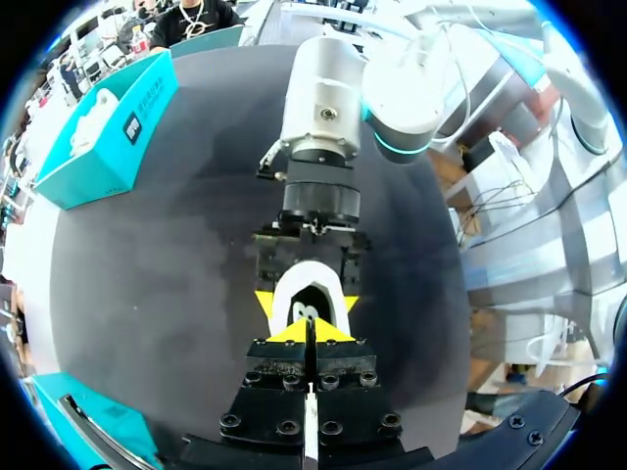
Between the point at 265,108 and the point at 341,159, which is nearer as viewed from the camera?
the point at 341,159

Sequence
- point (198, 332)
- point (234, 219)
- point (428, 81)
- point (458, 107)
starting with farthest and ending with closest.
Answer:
point (458, 107)
point (234, 219)
point (198, 332)
point (428, 81)

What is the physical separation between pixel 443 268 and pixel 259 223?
337mm

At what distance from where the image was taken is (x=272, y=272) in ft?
0.737

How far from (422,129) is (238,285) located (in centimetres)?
31.5

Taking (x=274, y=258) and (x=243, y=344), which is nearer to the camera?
(x=274, y=258)

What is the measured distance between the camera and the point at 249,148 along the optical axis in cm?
34.0

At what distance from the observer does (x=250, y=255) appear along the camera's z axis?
286 mm

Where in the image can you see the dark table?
(177,293)

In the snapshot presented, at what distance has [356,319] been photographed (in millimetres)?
282

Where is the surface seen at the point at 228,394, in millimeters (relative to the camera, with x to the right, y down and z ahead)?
(-119, 221, 218)

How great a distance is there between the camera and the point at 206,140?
1.086ft

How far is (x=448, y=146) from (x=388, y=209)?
1.841m

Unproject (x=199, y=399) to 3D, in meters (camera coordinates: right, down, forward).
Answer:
(-0.167, 0.238, 0.204)

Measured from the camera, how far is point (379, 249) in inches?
12.65

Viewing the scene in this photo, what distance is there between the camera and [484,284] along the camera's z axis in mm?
498

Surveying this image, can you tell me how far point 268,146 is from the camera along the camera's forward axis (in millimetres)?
347

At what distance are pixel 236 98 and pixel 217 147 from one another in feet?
0.543
